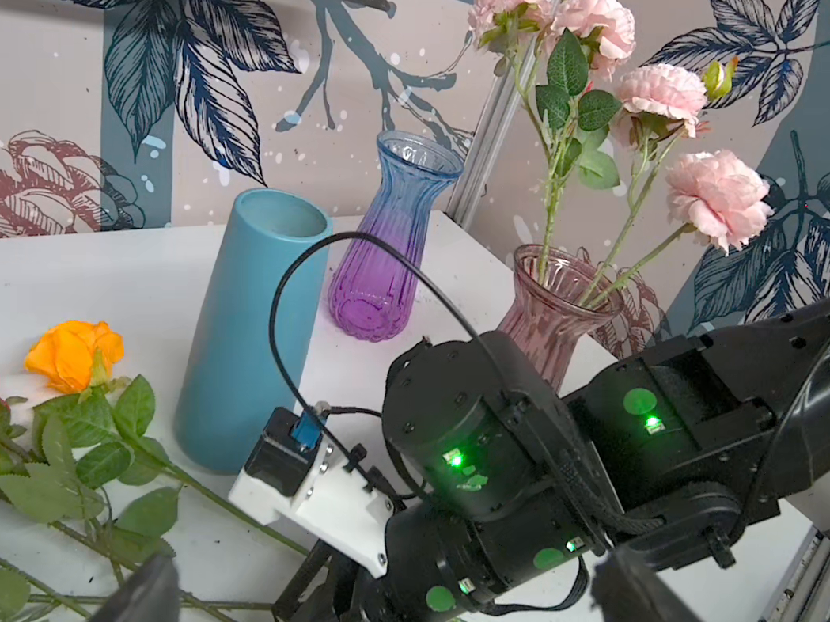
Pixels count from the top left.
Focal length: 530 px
1. Along the image's horizontal, which way should someone push the blue cylinder vase at (234,390) to move it toward the pink vase at (545,321), left or right?
right
2. If x runs from the photo's left edge rightward, is the blue cylinder vase at (234,390)'s x minus the pink vase at (545,321)'s x positive?
no
